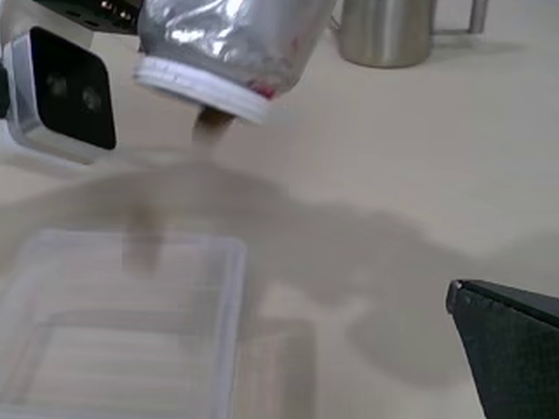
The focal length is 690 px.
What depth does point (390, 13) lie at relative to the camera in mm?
588

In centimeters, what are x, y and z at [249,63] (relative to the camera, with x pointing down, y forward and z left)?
(-4.0, 19.1, 0.9)

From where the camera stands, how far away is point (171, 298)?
1.105 ft

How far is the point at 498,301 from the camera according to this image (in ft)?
0.321

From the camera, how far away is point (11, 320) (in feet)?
1.048

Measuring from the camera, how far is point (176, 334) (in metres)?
0.316

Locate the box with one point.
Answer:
(127,240)

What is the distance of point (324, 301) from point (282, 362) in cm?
4.7

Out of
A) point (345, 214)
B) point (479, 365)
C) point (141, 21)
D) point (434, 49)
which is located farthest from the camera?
point (434, 49)

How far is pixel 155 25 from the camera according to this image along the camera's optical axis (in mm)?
194

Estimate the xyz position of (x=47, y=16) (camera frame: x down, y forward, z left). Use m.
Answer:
(-0.069, 0.237, 0.082)

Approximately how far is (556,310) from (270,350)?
0.233m

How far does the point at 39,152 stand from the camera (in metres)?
0.224

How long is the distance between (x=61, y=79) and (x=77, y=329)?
0.139 meters

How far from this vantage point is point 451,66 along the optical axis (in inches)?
24.35

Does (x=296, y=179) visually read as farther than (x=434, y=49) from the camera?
No

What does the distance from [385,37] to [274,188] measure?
230 mm

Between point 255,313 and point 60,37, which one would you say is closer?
point 60,37
